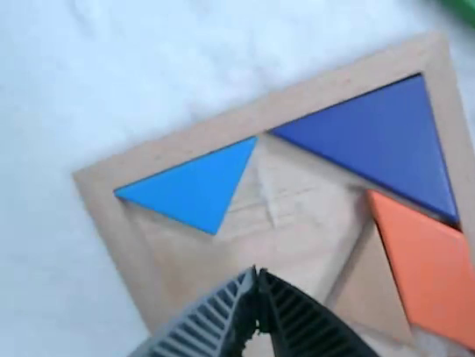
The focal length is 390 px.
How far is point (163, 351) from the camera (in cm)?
9.0
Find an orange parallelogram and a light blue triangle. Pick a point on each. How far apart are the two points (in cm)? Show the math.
Orange parallelogram: at (433, 272), depth ≈ 13.1 cm
Light blue triangle: at (191, 186), depth ≈ 12.5 cm
Difference in the image plane ≈ 8.3 cm
Depth difference = 13.1 - 12.5 = 0.6 cm
Total distance = √(difference in the image plane² + depth difference²) = √(8.3² + 0.6²) = 8.3 cm
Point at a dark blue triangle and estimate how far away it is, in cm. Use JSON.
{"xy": [376, 139], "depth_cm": 12.3}
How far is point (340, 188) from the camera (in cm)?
13.2
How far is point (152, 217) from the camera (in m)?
0.133
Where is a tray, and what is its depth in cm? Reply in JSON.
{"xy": [96, 188], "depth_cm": 12.5}
